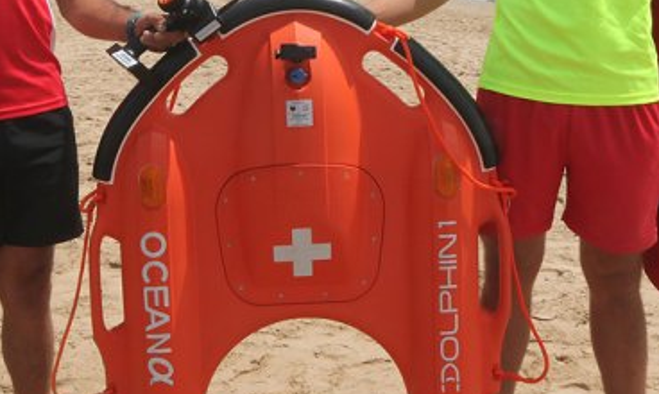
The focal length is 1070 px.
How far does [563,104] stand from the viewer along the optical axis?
9.34ft

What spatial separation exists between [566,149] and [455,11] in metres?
22.6

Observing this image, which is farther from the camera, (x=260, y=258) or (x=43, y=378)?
(x=43, y=378)

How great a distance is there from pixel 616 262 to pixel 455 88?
0.75 m

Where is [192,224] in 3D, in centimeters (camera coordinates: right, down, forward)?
(-34, 7, 272)

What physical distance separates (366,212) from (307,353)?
5.66ft

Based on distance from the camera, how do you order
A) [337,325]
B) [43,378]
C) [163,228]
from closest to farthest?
[163,228], [43,378], [337,325]

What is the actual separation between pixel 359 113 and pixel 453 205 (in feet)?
1.10

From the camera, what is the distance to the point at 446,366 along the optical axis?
9.23ft

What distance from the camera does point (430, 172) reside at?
2.72m

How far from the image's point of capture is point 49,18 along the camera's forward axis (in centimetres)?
295

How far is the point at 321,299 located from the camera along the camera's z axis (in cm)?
279

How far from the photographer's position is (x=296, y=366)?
4.24 metres

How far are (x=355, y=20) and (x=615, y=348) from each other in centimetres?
125

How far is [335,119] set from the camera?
105 inches

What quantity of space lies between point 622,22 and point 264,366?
2083 mm

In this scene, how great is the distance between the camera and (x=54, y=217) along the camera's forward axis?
2.99 meters

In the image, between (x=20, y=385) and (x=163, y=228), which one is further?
(x=20, y=385)

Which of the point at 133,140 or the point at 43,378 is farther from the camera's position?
the point at 43,378

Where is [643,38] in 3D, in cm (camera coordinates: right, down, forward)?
(87, -44, 288)

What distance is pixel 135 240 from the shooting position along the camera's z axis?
104 inches

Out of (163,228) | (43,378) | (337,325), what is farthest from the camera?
(337,325)

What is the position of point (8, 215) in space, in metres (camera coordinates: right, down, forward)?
(-0.88, 0.05, 2.98)
